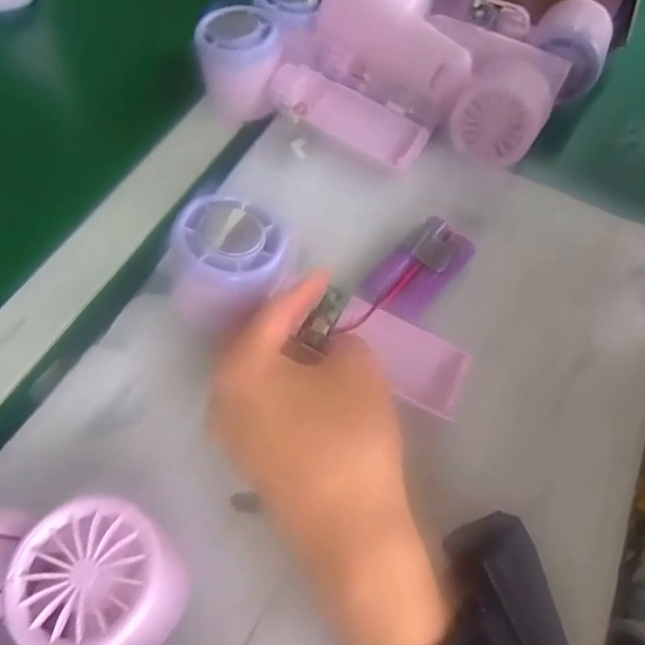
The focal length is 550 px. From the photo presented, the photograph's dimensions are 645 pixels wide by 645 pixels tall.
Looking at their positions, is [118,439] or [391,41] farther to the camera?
[391,41]

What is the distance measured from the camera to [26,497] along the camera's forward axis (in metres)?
0.247

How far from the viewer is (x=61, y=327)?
316 mm

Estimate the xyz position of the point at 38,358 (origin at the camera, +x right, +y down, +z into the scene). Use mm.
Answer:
(-158, 20, 307)

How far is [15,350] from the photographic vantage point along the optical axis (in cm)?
30.4

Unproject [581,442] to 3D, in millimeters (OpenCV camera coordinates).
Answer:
(133, 61, 282)

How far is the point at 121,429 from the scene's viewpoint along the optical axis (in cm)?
27.1

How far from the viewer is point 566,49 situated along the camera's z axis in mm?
385

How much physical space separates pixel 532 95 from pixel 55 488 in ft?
1.158

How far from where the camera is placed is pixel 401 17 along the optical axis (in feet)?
1.159

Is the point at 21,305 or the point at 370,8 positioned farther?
the point at 370,8

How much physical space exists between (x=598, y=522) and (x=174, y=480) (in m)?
0.202

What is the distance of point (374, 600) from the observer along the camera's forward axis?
179 mm

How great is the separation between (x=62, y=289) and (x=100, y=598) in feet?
0.642

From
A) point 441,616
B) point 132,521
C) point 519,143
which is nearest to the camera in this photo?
point 441,616

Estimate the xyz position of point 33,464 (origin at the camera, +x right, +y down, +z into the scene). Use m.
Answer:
(-0.136, 0.067, 0.259)

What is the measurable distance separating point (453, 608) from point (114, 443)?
0.172 metres

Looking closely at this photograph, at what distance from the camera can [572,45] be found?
1.262 feet

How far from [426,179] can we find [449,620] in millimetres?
273

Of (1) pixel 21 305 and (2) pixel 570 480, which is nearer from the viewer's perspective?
(2) pixel 570 480

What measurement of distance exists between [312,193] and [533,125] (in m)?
0.147

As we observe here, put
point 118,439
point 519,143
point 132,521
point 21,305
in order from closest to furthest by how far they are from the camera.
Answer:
point 132,521 → point 118,439 → point 21,305 → point 519,143

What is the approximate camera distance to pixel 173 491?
259 millimetres
